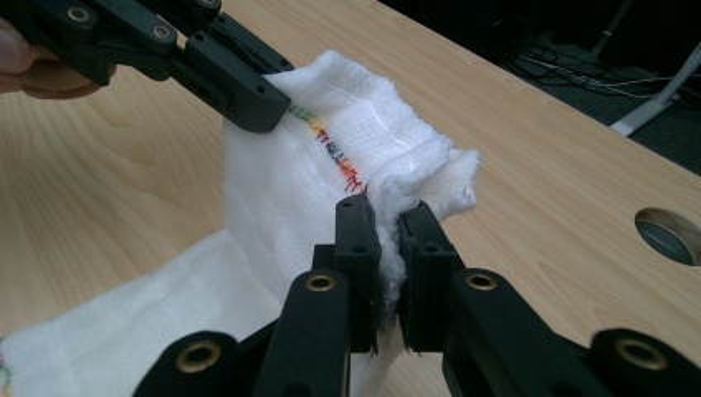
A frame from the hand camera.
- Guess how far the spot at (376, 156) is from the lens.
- 11.1 centimeters.
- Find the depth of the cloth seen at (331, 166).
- 11.4 centimeters.
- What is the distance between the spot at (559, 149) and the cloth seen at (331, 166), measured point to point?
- 26.7 centimeters.
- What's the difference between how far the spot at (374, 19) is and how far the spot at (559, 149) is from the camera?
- 13.0 centimeters.
